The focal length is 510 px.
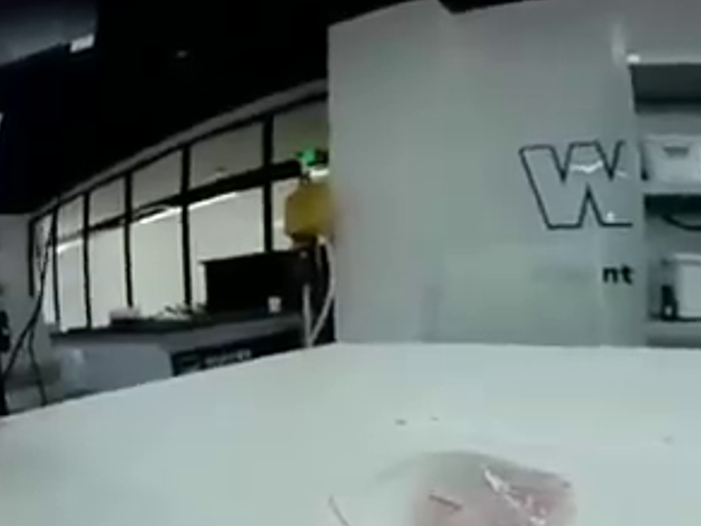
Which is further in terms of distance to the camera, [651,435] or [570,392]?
[570,392]

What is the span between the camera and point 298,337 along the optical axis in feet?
9.11

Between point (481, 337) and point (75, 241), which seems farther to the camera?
point (75, 241)

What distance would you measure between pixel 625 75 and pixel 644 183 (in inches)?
18.26

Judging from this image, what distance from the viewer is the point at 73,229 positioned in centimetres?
525.4

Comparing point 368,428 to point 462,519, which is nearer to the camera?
point 462,519

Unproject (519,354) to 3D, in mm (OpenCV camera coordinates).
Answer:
(297, 156, 846)

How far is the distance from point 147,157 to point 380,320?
3.25m

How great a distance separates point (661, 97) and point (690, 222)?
0.65 meters

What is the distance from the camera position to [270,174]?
13.203 ft

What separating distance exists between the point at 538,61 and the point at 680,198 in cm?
106.4

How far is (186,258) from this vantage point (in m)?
4.43

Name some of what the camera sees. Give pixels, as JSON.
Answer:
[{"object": "bag", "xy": [466, 503]}]

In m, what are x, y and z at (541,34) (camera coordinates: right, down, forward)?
(1.023, -1.340, 2.534)

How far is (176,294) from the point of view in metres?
4.48

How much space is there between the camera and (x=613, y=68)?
2.34 m

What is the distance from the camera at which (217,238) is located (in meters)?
4.28

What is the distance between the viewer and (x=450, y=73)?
2.72 m
